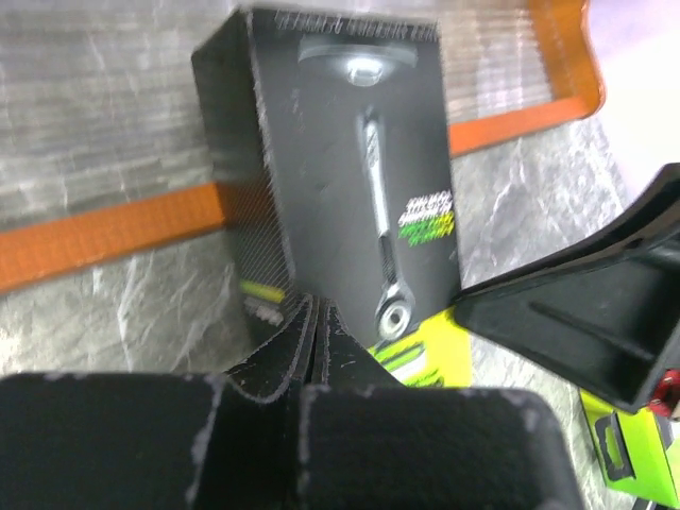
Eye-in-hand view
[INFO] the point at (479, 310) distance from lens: 19 cm
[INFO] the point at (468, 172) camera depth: 32 cm
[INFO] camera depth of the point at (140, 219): 17 cm
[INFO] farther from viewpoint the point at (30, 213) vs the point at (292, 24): the point at (30, 213)
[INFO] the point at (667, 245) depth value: 15 cm
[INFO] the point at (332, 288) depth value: 16 cm
